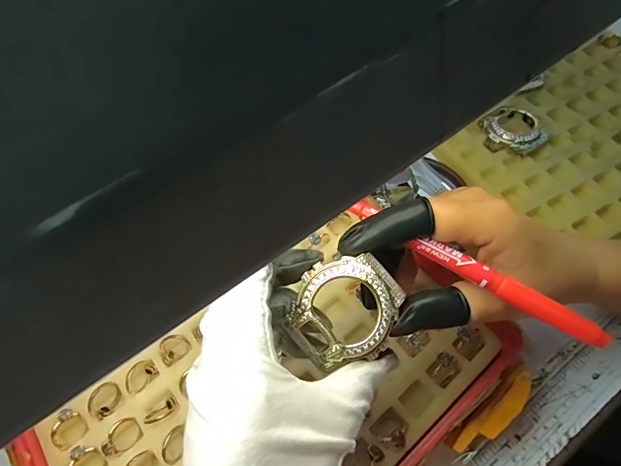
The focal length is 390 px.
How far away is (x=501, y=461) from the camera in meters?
0.24

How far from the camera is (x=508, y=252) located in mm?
188

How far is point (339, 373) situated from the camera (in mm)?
173

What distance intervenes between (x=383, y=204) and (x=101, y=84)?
0.37 meters

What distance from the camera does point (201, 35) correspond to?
479 millimetres

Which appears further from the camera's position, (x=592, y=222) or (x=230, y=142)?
(x=230, y=142)

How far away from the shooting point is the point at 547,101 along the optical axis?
1.251ft

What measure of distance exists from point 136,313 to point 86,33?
323mm

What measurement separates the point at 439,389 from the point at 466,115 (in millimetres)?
281

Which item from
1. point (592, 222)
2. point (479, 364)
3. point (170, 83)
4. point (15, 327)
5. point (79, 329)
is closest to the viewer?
point (479, 364)

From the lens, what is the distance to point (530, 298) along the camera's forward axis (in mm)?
178

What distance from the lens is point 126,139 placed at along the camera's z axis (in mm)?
484

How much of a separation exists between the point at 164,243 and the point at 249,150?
161mm

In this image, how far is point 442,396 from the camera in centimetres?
24.2

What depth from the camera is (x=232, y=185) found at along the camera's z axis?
52.5cm

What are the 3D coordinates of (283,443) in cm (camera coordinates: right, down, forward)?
(-1.0, 7.8, 14.6)

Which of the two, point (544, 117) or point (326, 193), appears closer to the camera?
point (544, 117)

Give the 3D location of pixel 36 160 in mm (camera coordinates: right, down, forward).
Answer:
(-304, -80, 438)

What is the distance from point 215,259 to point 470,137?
0.33 metres

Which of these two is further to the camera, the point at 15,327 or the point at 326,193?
the point at 326,193

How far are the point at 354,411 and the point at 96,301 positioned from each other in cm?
35.9

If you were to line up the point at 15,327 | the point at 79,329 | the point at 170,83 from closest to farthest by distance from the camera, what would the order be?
1. the point at 15,327
2. the point at 79,329
3. the point at 170,83

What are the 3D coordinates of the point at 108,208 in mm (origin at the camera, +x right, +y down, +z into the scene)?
(-238, -28, 465)
